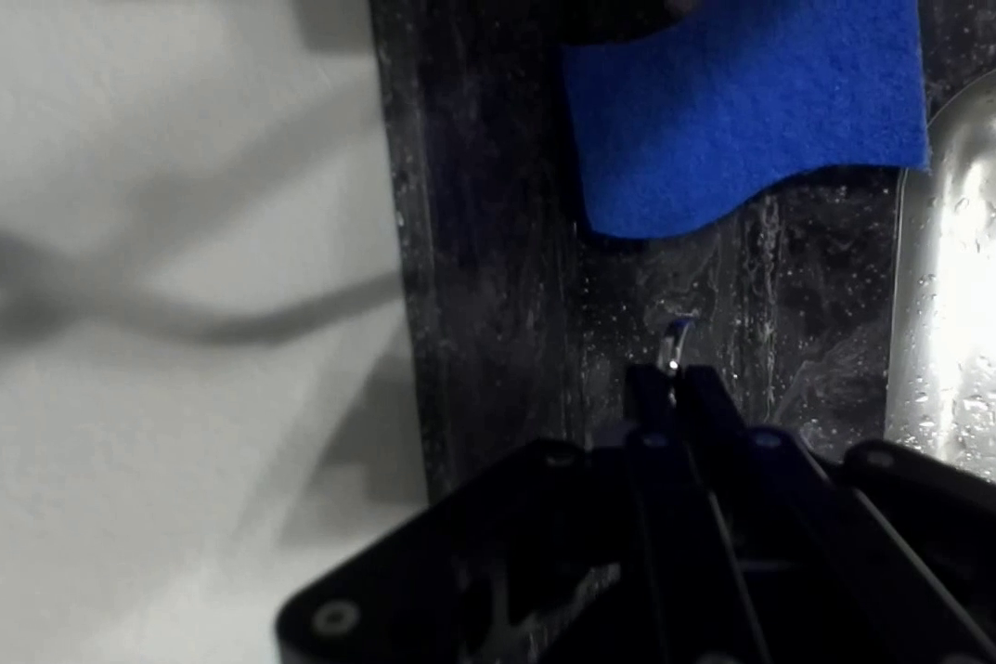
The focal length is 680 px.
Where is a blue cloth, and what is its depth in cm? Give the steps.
Location: (769, 91)
Edges: (575, 136), (922, 79)
Size in the image = sqrt((922 - 575)**2 + (136 - 79)**2) = 352 px
Real size ~ 11.0 cm
Depth = focal length * real size / size in the image = 680 * 11.0 / 352 = 21.2 cm
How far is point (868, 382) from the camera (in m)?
0.25
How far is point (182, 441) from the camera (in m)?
0.14
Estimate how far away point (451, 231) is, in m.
0.20
